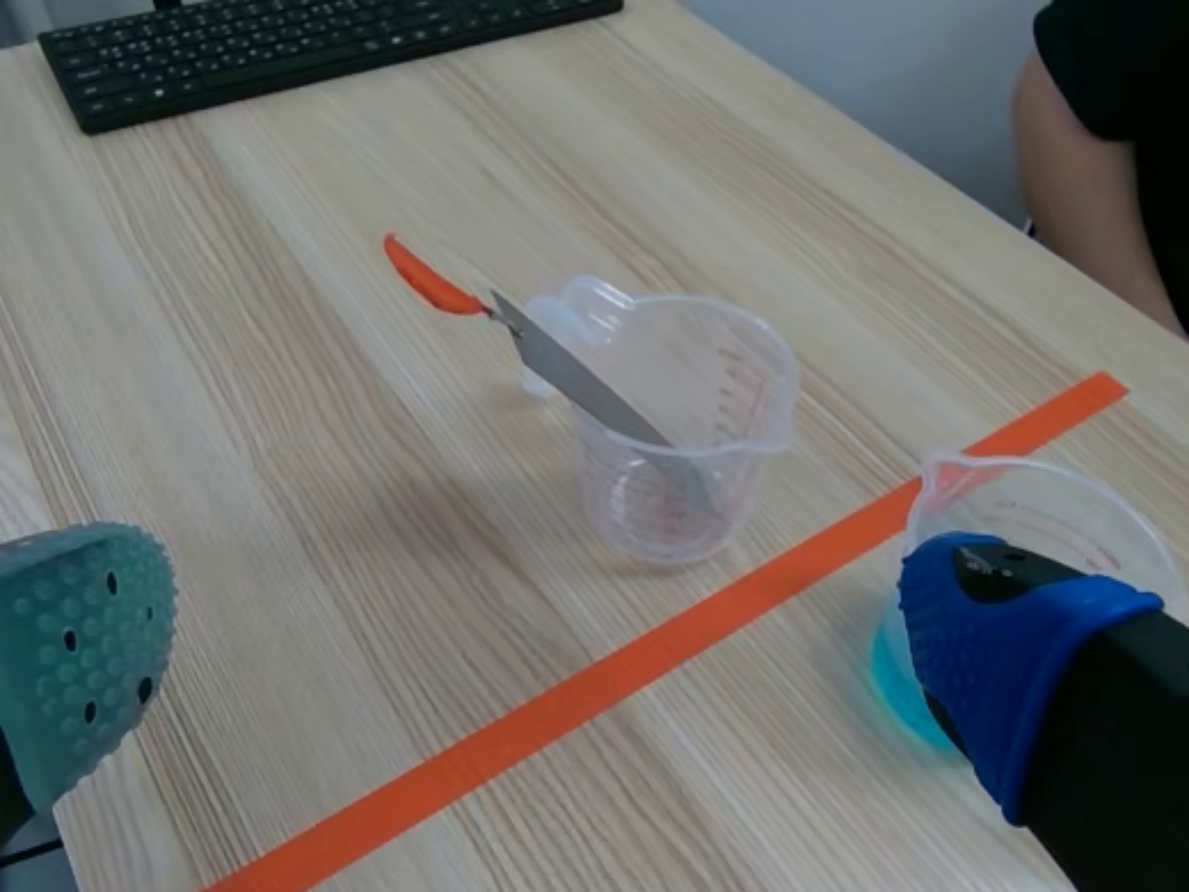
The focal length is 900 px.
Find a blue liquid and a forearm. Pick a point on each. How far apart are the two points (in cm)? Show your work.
Blue liquid: at (899, 691), depth ~ 34.9 cm
Forearm: at (1078, 177), depth ~ 69.0 cm
Difference across the image ~ 42.3 cm
Depth difference = 69.0 - 34.9 = 34.1 cm
Straight-line distance = sqrt(difference across the image**2 + depth difference**2) = sqrt(42.3**2 + 34.1**2) = 54.3 cm
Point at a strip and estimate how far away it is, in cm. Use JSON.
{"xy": [280, 874], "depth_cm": 31.6}
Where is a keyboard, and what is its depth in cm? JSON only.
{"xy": [147, 67], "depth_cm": 60.7}
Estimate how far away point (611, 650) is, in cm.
37.7
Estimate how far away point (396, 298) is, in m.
0.503
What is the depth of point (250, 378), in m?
0.460
